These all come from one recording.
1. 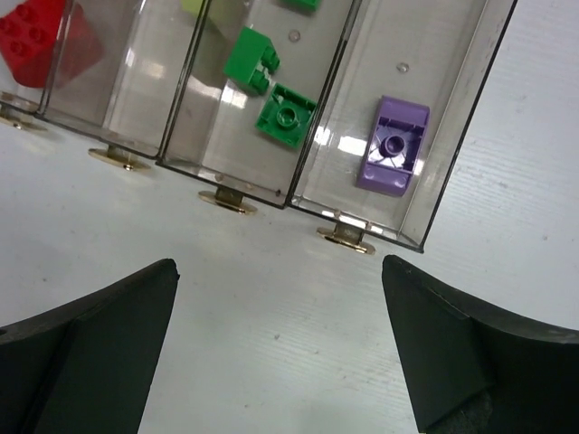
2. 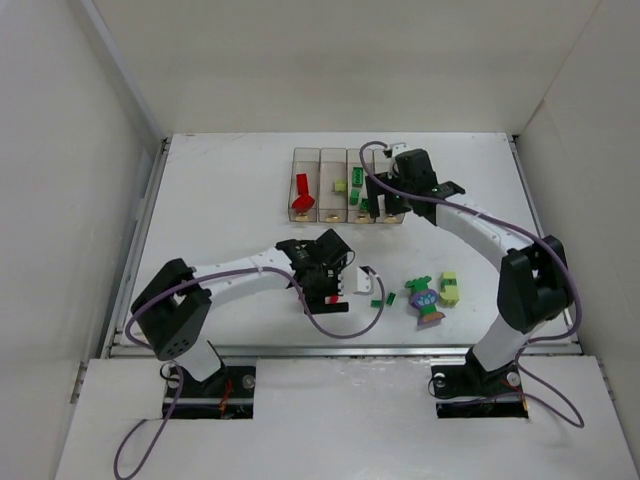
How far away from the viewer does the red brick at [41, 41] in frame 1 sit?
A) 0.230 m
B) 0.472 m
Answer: A)
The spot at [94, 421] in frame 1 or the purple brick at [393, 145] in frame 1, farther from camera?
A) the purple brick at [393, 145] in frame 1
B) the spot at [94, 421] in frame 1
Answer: A)
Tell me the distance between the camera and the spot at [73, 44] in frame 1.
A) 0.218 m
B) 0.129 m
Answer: A)
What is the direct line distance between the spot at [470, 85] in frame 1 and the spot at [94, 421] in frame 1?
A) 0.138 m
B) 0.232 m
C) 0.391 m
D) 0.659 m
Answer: B)
